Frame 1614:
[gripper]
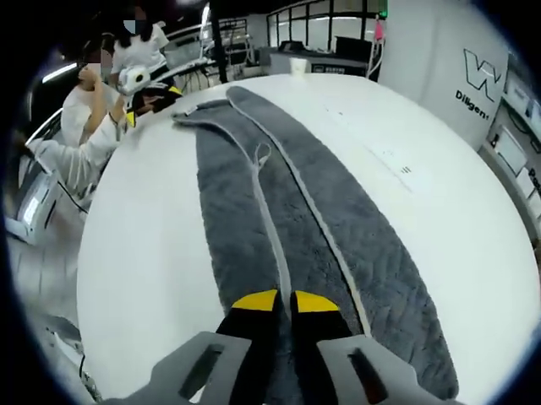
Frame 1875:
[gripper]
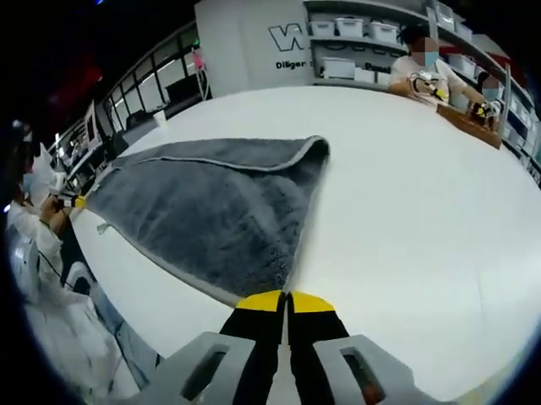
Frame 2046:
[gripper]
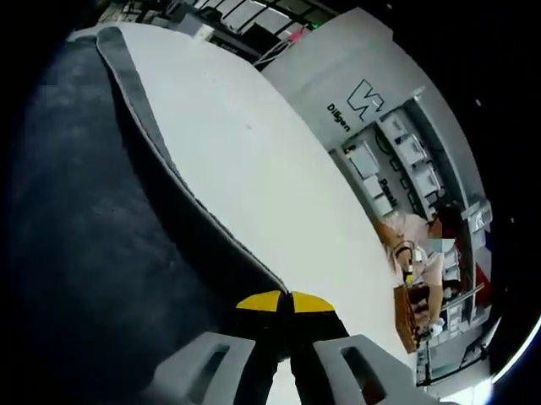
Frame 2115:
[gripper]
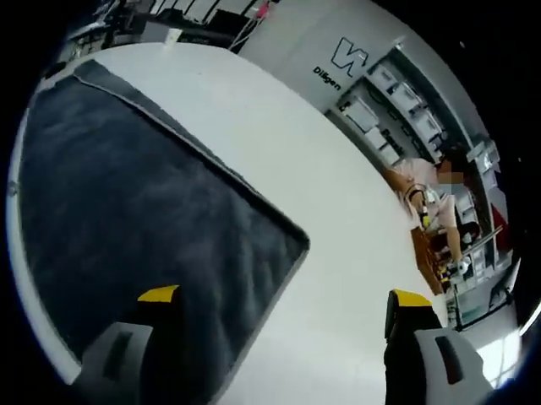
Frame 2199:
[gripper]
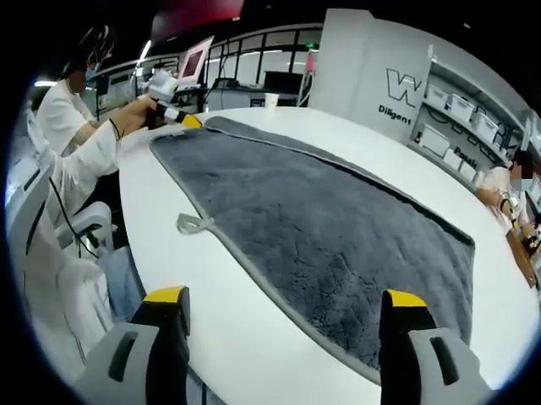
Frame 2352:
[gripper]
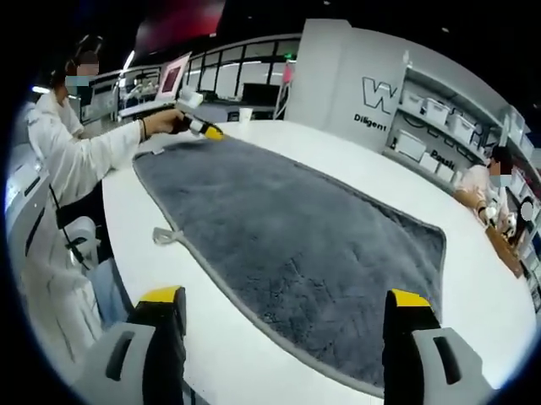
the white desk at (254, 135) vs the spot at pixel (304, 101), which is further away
the spot at pixel (304, 101)
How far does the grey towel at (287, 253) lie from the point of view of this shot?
21.0 centimetres, roughly.
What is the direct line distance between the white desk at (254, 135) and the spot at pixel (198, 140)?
Best guess: 25.1 centimetres.
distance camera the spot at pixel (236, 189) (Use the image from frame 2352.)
It's roughly 30.5 centimetres from the lens.
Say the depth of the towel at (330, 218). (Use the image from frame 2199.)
Roughly 21.6 centimetres.
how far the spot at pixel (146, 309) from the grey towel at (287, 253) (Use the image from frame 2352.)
About 16.6 centimetres, straight-line.
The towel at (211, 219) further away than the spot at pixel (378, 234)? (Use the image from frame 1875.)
Yes
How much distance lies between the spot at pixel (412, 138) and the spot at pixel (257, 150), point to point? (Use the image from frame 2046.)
Roughly 186.7 centimetres.
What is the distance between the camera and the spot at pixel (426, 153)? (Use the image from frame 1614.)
It's roughly 28.6 centimetres from the lens.
